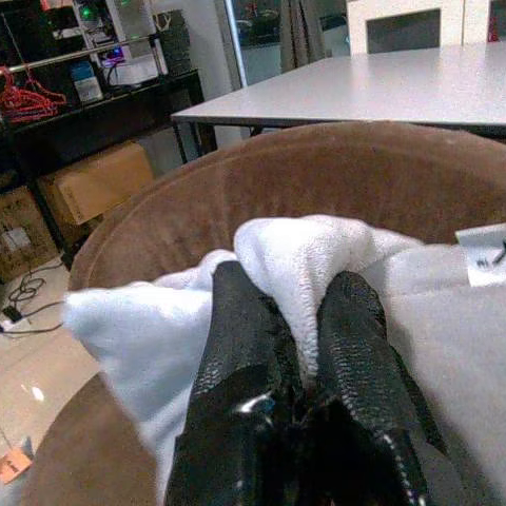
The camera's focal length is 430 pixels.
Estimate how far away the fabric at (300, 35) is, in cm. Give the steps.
Actual span ≈ 16.3 cm
Edges: (280, 35), (322, 35)
Apparent span = 322 - 280 = 42 px
Depth = focal length × actual span / apparent span = 430 × 16.3 / 42 = 166.9 cm
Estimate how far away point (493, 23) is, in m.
1.058
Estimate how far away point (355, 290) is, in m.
0.072
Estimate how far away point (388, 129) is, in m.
0.613
